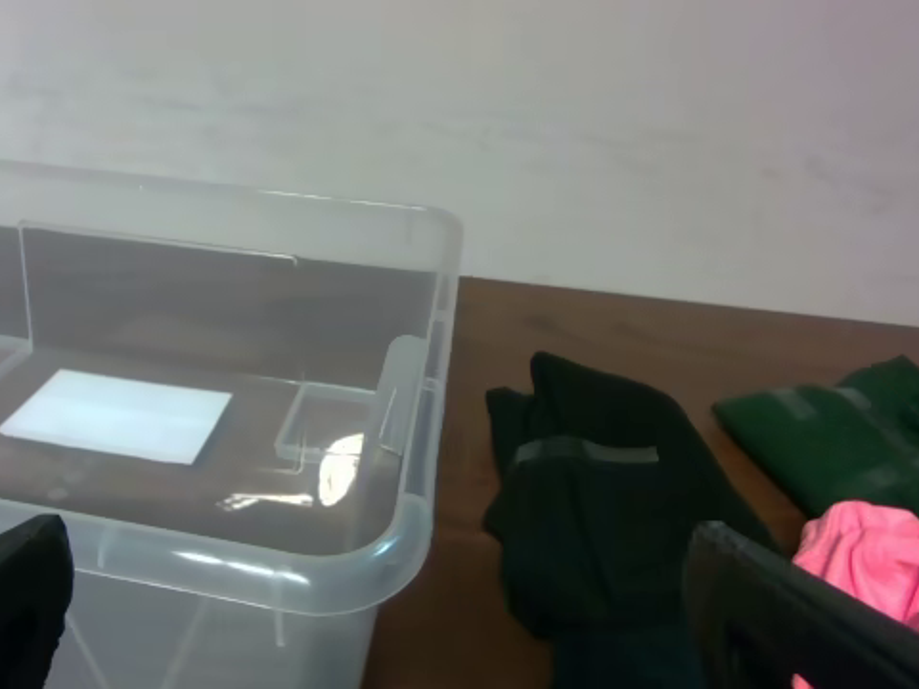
- As a diptych made by cutting this image in two, which panel shows the part of the pink garment at (910,565), left or right?
= right
- After a quarter turn to the left, which edge would the cloth at (613,479) be closer to, the bottom or top?
= top
